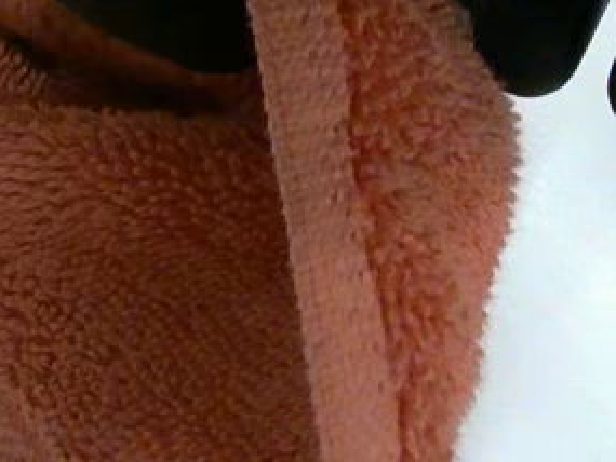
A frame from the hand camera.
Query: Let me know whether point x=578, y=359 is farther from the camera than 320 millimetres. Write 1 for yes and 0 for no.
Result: 0
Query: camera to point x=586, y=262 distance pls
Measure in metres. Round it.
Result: 0.25
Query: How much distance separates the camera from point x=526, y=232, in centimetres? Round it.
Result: 24
